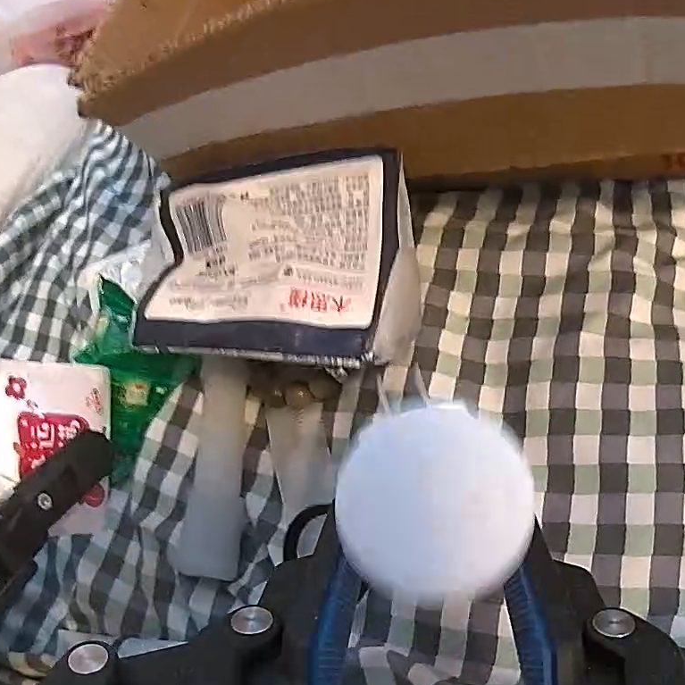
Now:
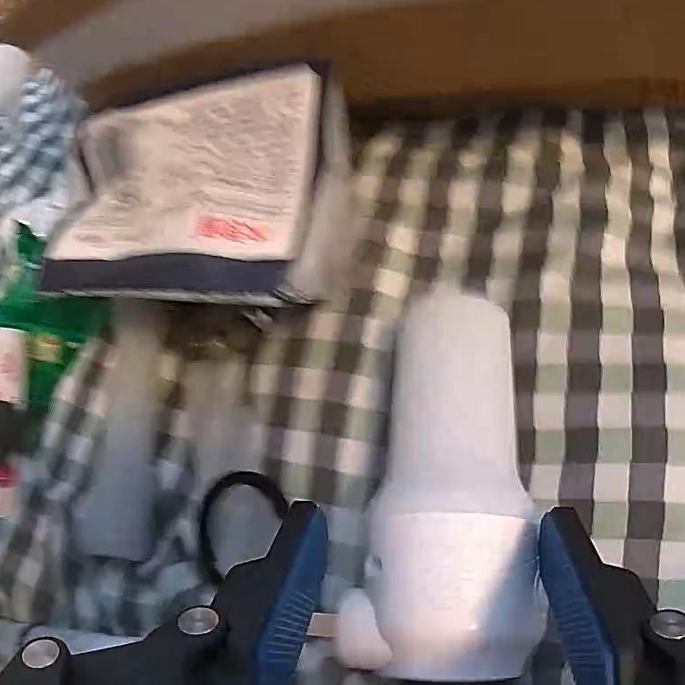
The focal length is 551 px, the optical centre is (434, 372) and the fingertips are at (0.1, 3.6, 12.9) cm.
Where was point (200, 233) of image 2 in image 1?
[286, 303]
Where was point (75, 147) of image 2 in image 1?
[161, 215]
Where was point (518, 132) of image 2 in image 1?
[558, 203]
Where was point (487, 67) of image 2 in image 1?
[529, 149]
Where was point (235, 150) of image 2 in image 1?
[313, 227]
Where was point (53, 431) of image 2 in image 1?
[144, 467]
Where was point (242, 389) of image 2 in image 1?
[322, 434]
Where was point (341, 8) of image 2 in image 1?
[400, 101]
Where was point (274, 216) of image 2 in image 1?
[351, 288]
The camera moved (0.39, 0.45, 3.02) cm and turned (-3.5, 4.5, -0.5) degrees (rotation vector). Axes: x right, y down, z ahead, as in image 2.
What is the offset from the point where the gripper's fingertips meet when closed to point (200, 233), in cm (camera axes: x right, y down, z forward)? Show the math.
In image 1: (286, 303)
Lens distortion: too large to triangulate
Estimated depth ≈ 14.1 cm
Right of the camera ≈ -6.6 cm
Down from the camera ≈ -3.9 cm
From the fingertips = (right, down, depth) − fingertips = (-6.6, -3.9, 14.1) − (0.1, 3.6, 12.9) = (-6.7, -7.5, 1.2) cm
Is that point where the fingertips would close? no
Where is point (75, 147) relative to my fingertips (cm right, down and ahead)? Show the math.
In image 1: (161, 215)
Lens distortion: too large to triangulate
Estimated depth ≈ 16.6 cm
Right of the camera ≈ -13.8 cm
Down from the camera ≈ -8.7 cm
From the fingertips = (right, down, depth) − fingertips = (-13.8, -8.7, 16.6) − (0.1, 3.6, 12.9) = (-13.9, -12.3, 3.7) cm
Is that point where the fingertips would close? no
